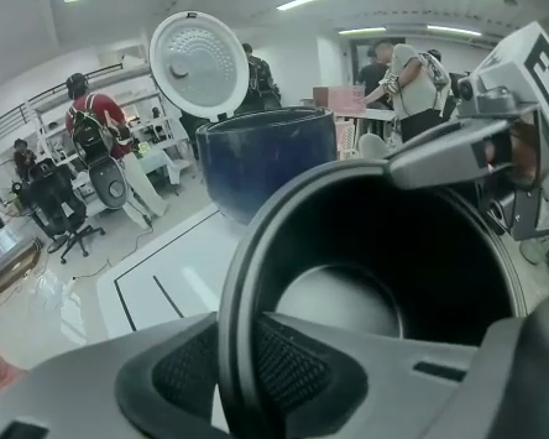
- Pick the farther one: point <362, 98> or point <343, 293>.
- point <362, 98>
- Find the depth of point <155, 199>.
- 179.2 cm
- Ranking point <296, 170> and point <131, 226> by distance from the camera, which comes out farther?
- point <131, 226>
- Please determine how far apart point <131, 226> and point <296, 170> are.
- 229.2 cm
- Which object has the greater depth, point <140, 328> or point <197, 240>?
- point <197, 240>
